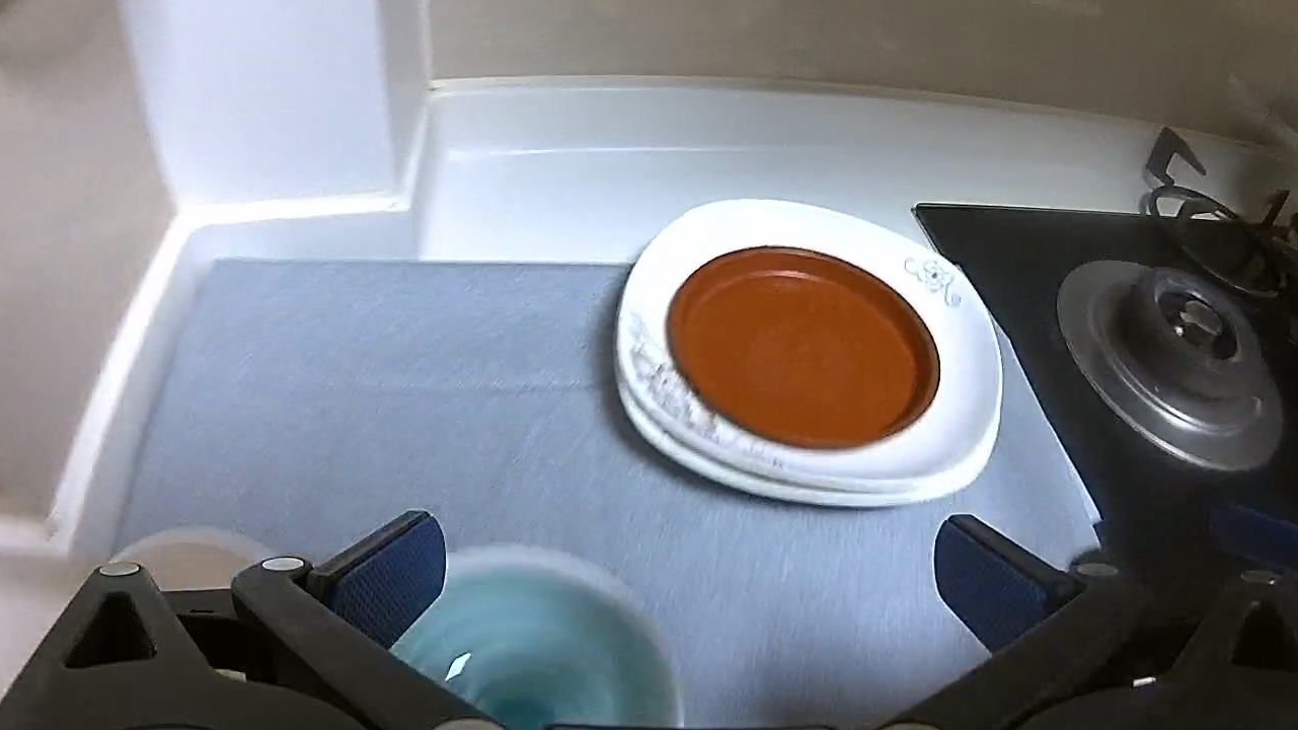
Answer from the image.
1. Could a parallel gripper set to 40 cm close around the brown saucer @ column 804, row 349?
Yes.
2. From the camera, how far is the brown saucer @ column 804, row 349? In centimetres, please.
40.9
